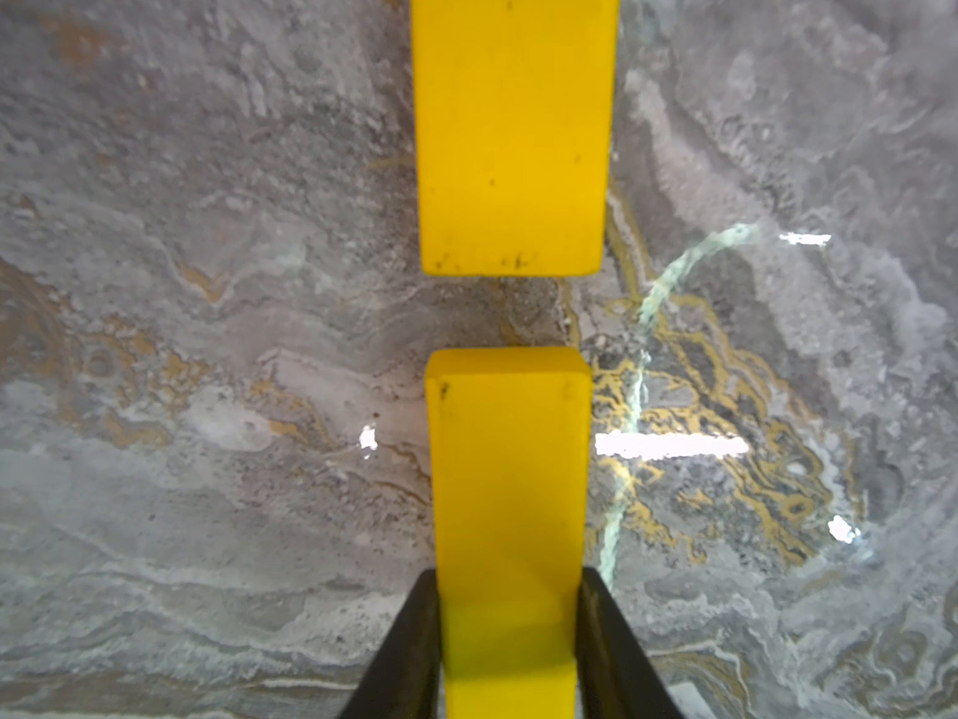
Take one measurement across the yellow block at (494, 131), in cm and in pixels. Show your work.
Actual size ~ 2.9 cm
Opposite edges: (415, 131), (609, 131)
Apparent size = 609 - 415 = 194 px
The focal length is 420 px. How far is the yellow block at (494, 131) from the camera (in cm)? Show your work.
Depth = focal length * actual size / apparent size = 420 * 2.9 / 194 = 6.3 cm
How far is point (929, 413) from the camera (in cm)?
9.7
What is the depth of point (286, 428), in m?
0.089
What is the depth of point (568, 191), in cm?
6.5
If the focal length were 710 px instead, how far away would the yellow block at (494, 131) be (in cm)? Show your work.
Depth = focal length * actual size / apparent size = 710 * 2.9 / 194 = 10.6 cm
